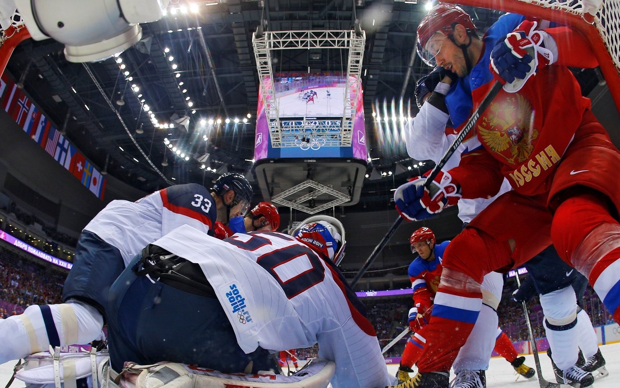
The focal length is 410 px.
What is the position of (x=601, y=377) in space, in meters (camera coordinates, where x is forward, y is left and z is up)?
(2.15, -1.55, -0.97)

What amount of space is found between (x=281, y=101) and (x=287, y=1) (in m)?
2.75

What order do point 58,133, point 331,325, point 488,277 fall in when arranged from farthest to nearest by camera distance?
point 58,133 → point 488,277 → point 331,325

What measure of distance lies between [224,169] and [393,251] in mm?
10851

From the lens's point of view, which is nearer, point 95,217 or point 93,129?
point 95,217

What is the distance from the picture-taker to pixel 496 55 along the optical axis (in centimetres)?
145

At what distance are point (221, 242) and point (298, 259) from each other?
10.8 inches

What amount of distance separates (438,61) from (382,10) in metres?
9.59

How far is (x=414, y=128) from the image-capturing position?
2133 millimetres

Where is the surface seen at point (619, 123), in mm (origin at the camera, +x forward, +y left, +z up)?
(11562, -8836, 2008)

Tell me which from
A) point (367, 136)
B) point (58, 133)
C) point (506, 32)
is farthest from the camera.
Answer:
point (367, 136)

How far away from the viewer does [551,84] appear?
5.04ft

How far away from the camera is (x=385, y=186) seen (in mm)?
22219

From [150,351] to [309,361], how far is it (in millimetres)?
608

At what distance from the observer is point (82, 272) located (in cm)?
214

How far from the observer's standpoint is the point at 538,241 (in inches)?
66.7

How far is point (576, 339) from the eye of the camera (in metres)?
2.05

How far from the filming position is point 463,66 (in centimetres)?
187

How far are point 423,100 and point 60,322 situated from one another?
2084 mm

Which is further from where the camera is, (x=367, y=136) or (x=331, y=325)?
(x=367, y=136)

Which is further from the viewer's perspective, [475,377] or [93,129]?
[93,129]

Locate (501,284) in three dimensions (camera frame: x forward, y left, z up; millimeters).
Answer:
(2197, -1037, -489)

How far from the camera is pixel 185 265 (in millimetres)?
1268
